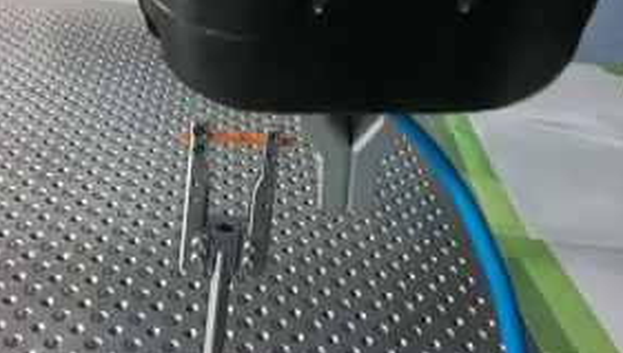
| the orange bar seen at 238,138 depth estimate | 23 centimeters |
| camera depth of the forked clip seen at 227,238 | 25 centimeters |
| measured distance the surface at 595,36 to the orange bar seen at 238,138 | 91 centimeters |
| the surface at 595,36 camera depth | 100 centimeters |
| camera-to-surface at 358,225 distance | 49 centimeters |
